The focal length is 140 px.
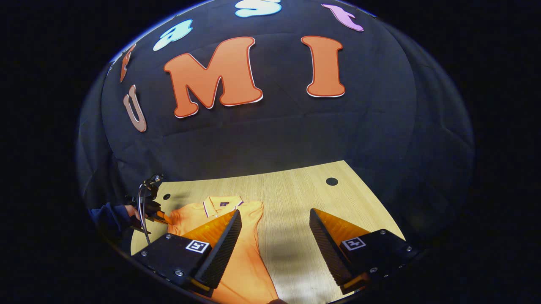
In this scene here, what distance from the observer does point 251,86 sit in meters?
0.392

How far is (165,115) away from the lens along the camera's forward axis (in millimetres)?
410

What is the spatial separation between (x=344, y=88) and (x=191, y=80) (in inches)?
22.33

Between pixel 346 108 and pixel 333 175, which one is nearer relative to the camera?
pixel 346 108

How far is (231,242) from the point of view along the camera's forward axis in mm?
95

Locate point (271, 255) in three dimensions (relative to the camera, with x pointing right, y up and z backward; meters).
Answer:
(0.001, -0.315, -0.280)

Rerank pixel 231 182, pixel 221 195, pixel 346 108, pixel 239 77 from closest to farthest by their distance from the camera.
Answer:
pixel 239 77 < pixel 346 108 < pixel 221 195 < pixel 231 182

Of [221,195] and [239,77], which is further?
[221,195]

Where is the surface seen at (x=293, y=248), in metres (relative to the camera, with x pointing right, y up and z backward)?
(0.062, -0.298, -0.292)

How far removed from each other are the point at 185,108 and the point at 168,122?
0.396 ft

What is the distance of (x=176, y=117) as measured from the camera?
42.4 centimetres

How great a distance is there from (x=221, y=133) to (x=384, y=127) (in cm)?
80.1

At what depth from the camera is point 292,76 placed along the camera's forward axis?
381 mm

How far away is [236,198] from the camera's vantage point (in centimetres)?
50.1

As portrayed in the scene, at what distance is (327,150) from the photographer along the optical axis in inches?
23.33

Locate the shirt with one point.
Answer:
(247,270)

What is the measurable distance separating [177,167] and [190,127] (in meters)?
0.296

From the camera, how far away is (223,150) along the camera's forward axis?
550 millimetres

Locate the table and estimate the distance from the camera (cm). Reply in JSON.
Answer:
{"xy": [295, 199], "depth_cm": 47.4}
